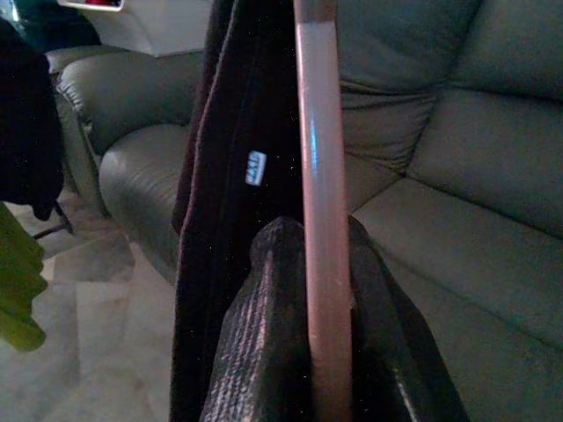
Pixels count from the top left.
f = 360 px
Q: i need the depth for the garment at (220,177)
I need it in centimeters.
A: About 10.0 cm from the camera.
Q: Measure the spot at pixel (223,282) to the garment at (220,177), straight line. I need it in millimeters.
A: Approximately 30 mm.
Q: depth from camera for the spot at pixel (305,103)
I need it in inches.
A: 2.5 in, roughly.
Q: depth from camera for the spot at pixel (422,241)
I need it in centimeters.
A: 63.2 cm.
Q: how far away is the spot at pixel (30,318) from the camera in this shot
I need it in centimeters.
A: The spot at pixel (30,318) sits about 76.9 cm away.
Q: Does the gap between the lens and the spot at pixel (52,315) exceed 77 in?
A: No
